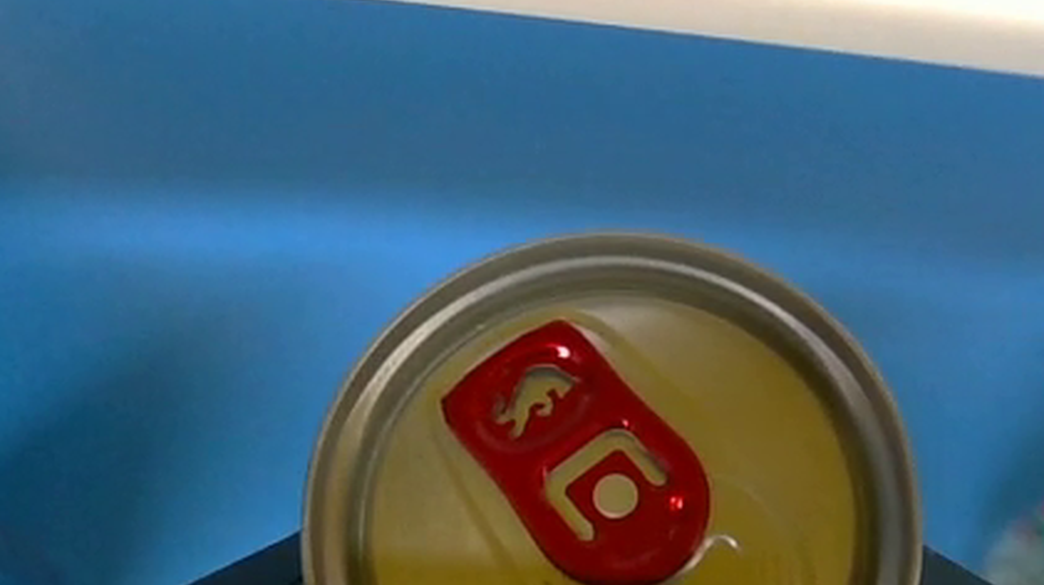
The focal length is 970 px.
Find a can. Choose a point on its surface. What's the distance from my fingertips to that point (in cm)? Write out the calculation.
Where the fingertips would meet: at (622, 483), depth ≈ 14.9 cm
Can: at (611, 521), depth ≈ 8.8 cm
Ahead = object depth − fingertip depth = 8.8 − 14.9 = -6.1 cm
Right of the fingertips ≈ 0.1 cm
Down from the fingertips ≈ -0.4 cm
Distance = √(ahead² + right² + down²) = √((-6.1)² + 0.1² + (-0.4)²) = 6.1 cm
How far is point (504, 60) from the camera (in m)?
0.262
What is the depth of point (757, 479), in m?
0.091
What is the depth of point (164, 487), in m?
0.204
